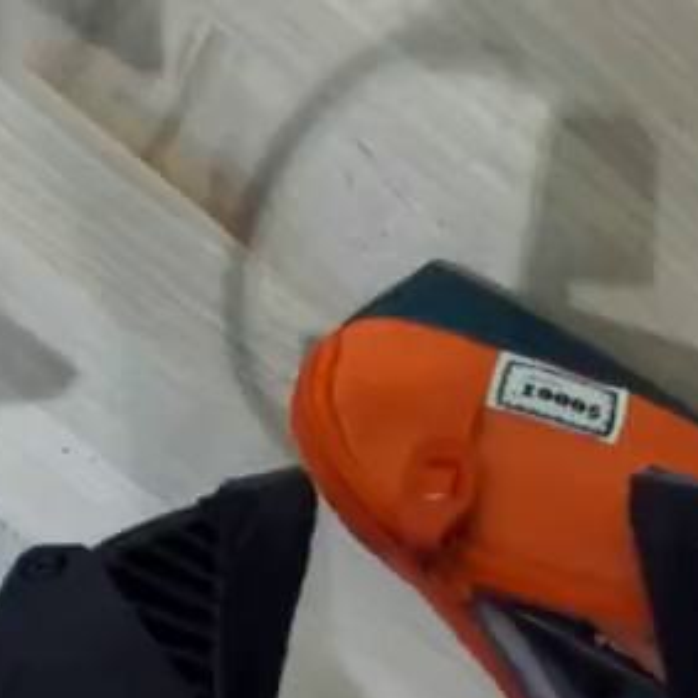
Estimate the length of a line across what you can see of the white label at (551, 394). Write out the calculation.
Real size ≈ 3.6 cm
Edge pixels: (495, 378), (622, 416)
Apparent size = √((622 - 495)² + (416 - 378)²) = 133 px
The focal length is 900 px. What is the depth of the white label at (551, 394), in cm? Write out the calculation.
Distance from the camera = focal length × real size / apparent size = 900 × 3.6 / 133 = 24.4 cm
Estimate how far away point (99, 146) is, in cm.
27.1
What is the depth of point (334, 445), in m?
0.223
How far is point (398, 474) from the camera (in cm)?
21.6
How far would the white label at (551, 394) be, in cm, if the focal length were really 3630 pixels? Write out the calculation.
Distance from the camera = focal length × real size / apparent size = 3630 × 3.6 / 133 = 98.3 cm
